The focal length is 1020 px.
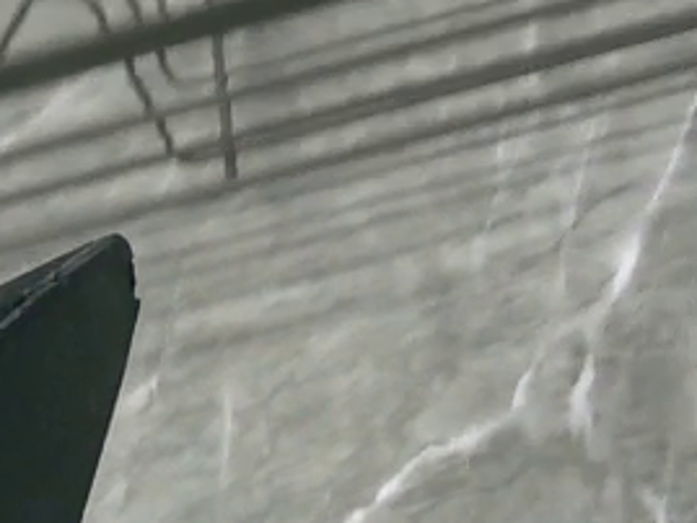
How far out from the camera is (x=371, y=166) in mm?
315

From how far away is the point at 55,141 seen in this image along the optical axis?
34.3 cm

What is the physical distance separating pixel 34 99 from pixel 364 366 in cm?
15.9

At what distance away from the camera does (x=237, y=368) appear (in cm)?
29.2

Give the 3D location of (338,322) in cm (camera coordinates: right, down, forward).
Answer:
(-0.2, 1.7, 29.2)

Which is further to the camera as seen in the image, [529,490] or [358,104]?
[358,104]

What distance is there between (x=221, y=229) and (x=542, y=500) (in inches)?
4.96

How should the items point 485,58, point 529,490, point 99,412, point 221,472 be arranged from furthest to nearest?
point 485,58
point 221,472
point 529,490
point 99,412

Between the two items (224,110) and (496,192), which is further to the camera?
(224,110)

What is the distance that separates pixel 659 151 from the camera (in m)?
0.295

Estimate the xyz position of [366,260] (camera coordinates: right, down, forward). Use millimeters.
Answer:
(6, -1, 299)

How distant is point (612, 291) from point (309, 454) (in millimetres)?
92

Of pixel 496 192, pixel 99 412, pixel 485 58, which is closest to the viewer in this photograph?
pixel 99 412

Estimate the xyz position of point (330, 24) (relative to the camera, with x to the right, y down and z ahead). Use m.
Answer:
(-0.006, -0.081, 0.344)

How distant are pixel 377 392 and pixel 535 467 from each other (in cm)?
4.7

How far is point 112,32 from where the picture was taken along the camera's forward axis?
7.88 inches

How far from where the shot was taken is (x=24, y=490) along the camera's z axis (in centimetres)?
12.2

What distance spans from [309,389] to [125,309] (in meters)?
0.134

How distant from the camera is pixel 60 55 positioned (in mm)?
201

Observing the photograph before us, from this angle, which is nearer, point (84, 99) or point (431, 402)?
point (431, 402)

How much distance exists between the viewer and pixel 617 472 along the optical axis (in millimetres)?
254

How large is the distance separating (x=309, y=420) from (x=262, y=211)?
69mm

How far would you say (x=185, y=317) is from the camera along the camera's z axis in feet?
0.998
